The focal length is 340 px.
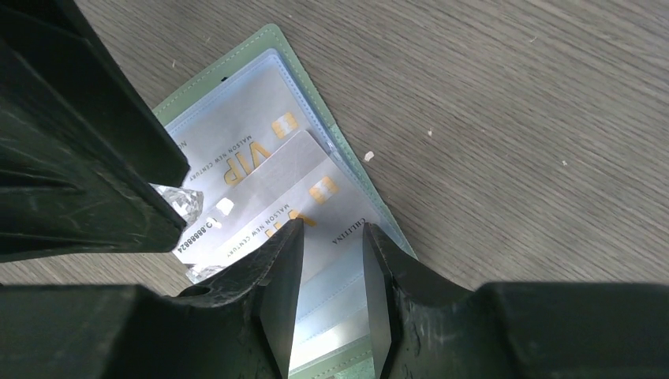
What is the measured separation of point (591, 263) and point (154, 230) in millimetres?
169

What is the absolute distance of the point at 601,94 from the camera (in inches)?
5.42

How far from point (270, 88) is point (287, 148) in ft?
0.10

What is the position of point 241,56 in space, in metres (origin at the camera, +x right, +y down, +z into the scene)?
(-0.048, -0.067, 0.170)

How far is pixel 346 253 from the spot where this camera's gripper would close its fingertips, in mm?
17

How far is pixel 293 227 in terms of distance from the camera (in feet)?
0.45

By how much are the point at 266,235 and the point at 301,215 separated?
2.0 centimetres

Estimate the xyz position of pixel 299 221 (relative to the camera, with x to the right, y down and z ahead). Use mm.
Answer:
(-16, 13, 145)

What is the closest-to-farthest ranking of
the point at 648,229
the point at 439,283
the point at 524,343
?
the point at 524,343 → the point at 439,283 → the point at 648,229

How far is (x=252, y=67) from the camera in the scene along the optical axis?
0.17 meters

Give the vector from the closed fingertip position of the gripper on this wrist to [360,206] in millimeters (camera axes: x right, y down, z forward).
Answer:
(14, -10, 8)

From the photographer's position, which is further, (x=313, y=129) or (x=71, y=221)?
(x=313, y=129)

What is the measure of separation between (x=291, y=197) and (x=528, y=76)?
11.6cm

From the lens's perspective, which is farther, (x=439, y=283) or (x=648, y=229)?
(x=648, y=229)

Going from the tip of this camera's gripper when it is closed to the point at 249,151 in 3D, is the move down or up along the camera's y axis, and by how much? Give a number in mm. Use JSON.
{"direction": "up", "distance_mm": 35}

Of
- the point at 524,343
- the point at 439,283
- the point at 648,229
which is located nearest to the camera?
the point at 524,343

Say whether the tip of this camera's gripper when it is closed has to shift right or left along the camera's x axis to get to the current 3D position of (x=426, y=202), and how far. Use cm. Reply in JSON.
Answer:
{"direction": "right", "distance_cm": 4.4}

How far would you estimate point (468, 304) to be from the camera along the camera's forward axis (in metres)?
0.04

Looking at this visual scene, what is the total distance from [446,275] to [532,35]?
0.357 ft

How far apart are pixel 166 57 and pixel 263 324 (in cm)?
16.3

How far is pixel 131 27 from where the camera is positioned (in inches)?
7.19

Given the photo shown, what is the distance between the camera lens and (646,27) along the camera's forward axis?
13.4 centimetres

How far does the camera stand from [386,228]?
15.7 centimetres

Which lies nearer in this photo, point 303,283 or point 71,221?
point 71,221

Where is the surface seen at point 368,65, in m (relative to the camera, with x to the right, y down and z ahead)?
(0.015, -0.057, 0.157)

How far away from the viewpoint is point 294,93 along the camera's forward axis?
16.2 centimetres

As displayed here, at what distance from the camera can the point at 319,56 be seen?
6.36 inches
